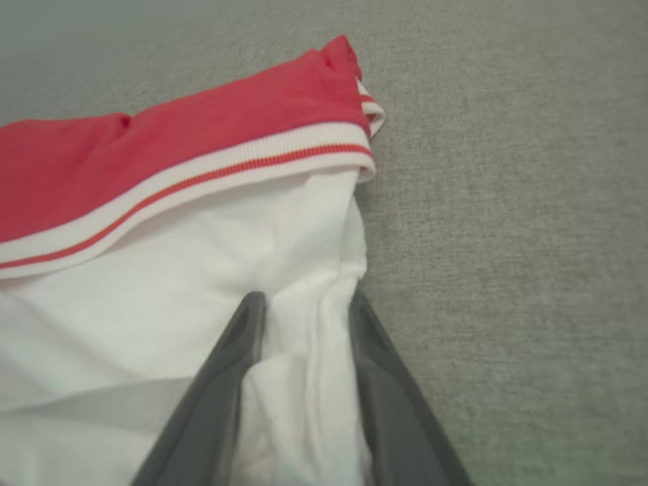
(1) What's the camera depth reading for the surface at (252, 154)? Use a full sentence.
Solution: The surface at (252, 154) has a depth from the camera of 4.1 inches.
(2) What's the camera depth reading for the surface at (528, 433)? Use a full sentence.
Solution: The surface at (528, 433) has a depth from the camera of 2.9 inches.
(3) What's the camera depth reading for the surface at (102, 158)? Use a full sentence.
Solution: The surface at (102, 158) has a depth from the camera of 4.7 inches.
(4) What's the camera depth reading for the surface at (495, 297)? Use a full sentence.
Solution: The surface at (495, 297) has a depth from the camera of 3.5 inches.
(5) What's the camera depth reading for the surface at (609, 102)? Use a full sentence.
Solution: The surface at (609, 102) has a depth from the camera of 4.9 inches.
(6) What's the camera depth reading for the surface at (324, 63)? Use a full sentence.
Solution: The surface at (324, 63) has a depth from the camera of 4.9 inches.
